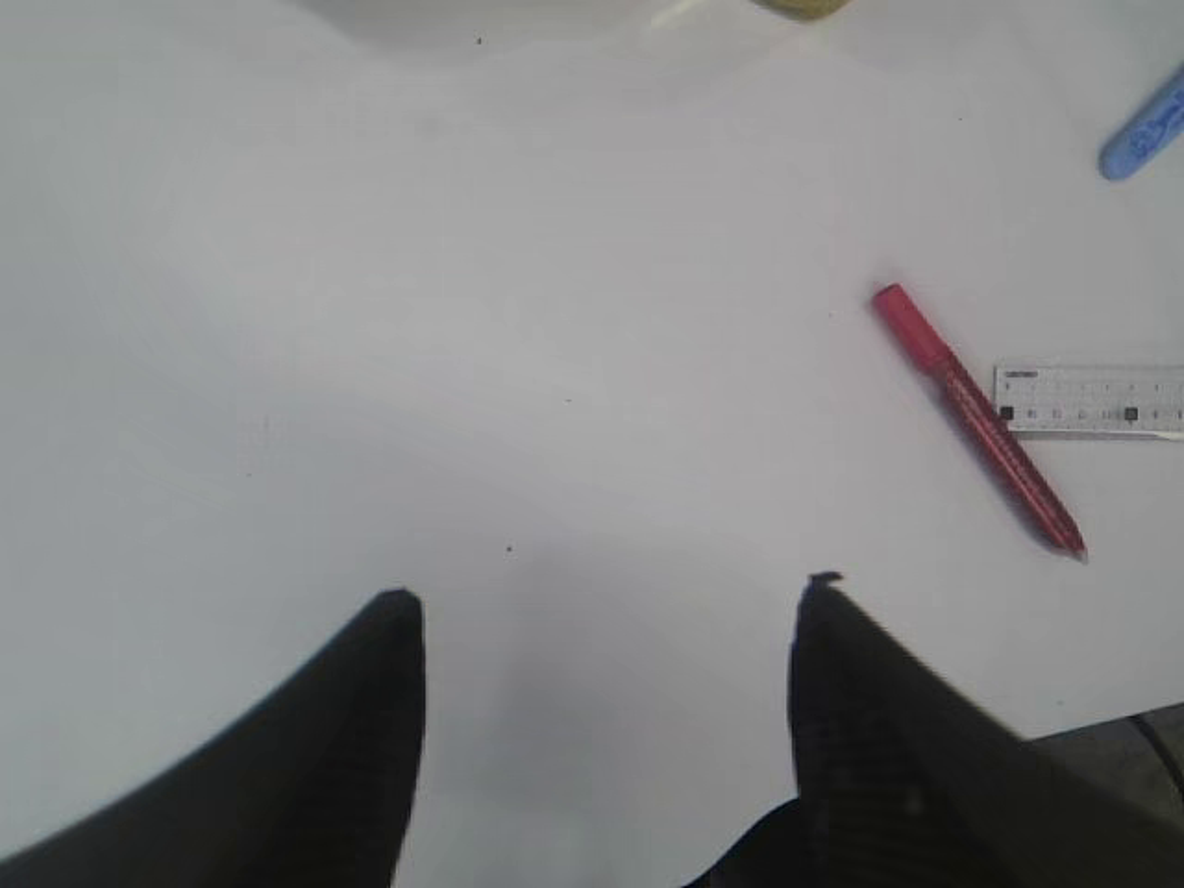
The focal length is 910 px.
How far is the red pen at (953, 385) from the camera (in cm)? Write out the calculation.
True size: about 13.2 cm
Opposite edges: (884, 288), (1077, 558)
Size in pixels = sqrt((1077 - 884)^2 + (558 - 288)^2) = 332 px
Distance = focal length * true size / size in pixels = 910 * 13.2 / 332 = 36.2 cm
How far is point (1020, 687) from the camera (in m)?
0.361
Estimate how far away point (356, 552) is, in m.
0.317
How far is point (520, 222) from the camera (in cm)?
32.6
